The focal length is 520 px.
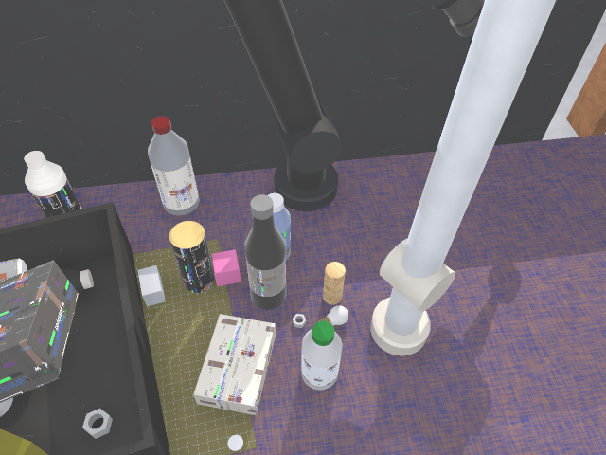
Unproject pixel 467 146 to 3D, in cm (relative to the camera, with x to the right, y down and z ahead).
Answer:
(16.0, -7.9, 50.8)

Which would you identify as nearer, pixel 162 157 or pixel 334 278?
pixel 334 278

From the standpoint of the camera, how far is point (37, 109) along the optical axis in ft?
3.727

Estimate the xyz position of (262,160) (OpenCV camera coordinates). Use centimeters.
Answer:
(-10.5, -17.4, 135.9)

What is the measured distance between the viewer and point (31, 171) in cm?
86.7

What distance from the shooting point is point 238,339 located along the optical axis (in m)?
0.782

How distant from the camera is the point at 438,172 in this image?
55.0cm

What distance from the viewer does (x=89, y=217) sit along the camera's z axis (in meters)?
0.836

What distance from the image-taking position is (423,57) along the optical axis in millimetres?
1187

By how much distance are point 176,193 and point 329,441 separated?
0.491 m

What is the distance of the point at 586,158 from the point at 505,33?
2.618ft

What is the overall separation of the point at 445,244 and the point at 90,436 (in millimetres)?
549

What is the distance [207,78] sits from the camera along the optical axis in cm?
114.1

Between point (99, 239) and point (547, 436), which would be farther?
point (99, 239)

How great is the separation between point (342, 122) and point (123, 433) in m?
0.865

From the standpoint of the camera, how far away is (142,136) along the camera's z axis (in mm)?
1238

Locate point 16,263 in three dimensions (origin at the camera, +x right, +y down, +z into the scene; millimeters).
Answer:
(-417, 53, 760)

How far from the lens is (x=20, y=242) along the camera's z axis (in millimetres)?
825

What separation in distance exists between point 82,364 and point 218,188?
40.5 cm

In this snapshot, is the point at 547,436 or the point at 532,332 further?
the point at 532,332

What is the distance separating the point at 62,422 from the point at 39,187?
383 mm
